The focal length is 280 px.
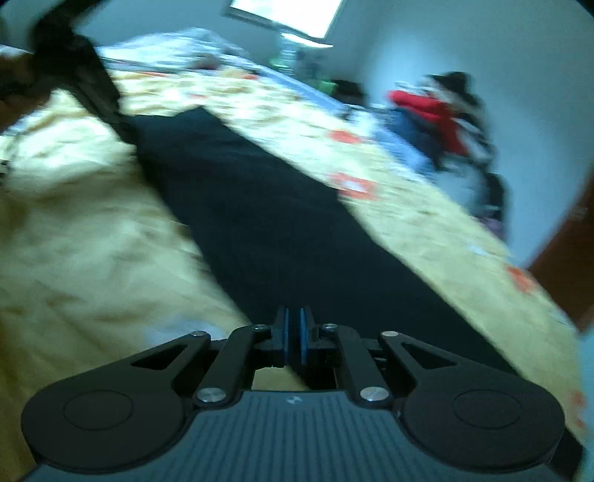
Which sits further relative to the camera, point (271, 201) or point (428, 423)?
point (271, 201)

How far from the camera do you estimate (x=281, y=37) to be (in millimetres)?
1974

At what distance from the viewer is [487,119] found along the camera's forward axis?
5.772ft

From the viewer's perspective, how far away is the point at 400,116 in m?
1.689

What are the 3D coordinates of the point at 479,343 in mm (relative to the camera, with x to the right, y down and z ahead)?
(182, 91, 218)

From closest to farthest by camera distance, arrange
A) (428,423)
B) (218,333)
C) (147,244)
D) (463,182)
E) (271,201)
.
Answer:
(428,423) → (218,333) → (147,244) → (271,201) → (463,182)

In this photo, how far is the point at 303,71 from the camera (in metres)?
2.063

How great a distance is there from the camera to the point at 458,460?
32 mm

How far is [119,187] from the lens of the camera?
0.232 metres

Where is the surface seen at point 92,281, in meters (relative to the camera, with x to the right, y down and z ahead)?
(-0.137, 0.021, 0.150)

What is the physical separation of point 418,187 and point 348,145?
20.0 centimetres

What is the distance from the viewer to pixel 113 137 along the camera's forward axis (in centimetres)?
30.0

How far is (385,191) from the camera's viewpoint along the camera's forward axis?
479mm

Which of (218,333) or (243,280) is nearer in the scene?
(218,333)

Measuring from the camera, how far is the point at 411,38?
203.2cm

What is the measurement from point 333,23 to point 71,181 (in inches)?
118.35

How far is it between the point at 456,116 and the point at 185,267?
6.965ft

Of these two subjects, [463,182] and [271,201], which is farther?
[463,182]

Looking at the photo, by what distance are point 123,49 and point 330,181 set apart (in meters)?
1.250

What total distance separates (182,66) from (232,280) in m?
1.110

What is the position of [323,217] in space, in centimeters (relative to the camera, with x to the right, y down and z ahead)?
(3.1, -3.5, 29.6)

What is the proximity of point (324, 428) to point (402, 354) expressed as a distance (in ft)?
0.124

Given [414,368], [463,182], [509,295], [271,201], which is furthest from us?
[463,182]
